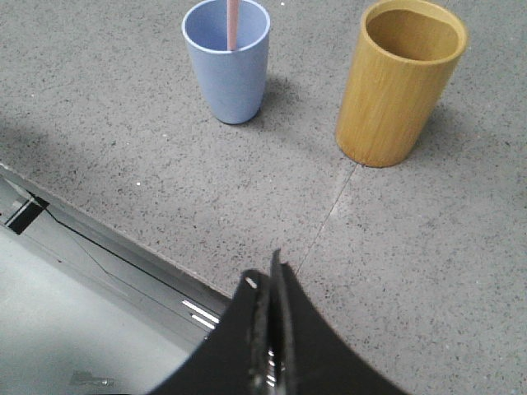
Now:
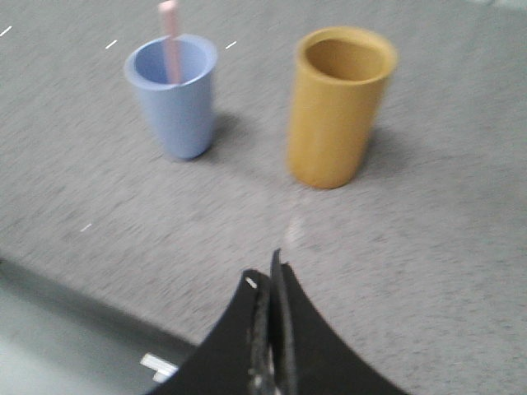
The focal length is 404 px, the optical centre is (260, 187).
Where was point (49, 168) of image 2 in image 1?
[100, 122]
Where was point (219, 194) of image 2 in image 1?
[267, 163]
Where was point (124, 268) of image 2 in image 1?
[173, 230]
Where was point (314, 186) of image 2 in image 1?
[364, 163]
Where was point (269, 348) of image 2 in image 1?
on the gripper
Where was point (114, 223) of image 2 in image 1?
[162, 184]
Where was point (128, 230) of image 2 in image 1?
[177, 192]
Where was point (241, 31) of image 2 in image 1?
out of view
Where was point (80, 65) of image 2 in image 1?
[129, 16]
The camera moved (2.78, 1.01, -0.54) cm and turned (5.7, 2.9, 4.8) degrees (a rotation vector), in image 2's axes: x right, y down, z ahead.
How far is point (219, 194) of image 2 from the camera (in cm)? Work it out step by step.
Match in image 1: (267, 163)
Lens distortion: small
Corrected for the turn = (267, 163) rotated by (-5.7, -2.9, -4.8) degrees = (246, 204)
Disparity in x = 246 - 219 = 27 px
Pixels from centre = 246 - 260 = -14 px
Depth = (focal length * move right - pixels from centre * move ahead) / disparity = (404 * 2.78 - (-14) * (-0.54)) / 27 = (1123.12 - 7.56) / 27 = 1115.56 / 27 = 41.3 cm
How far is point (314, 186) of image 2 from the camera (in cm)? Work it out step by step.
Match in image 1: (364, 163)
Lens distortion: small
Corrected for the turn = (364, 163) rotated by (-5.7, -2.9, -4.8) degrees = (342, 196)
Disparity in x = 342 - 314 = 28 px
Pixels from centre = 342 - 260 = 82 px
Depth = (focal length * move right - pixels from centre * move ahead) / disparity = (404 * 2.78 - 82 * (-0.54)) / 28 = (1123.12 - (-44.28)) / 28 = 1167.4 / 28 = 41.7 cm
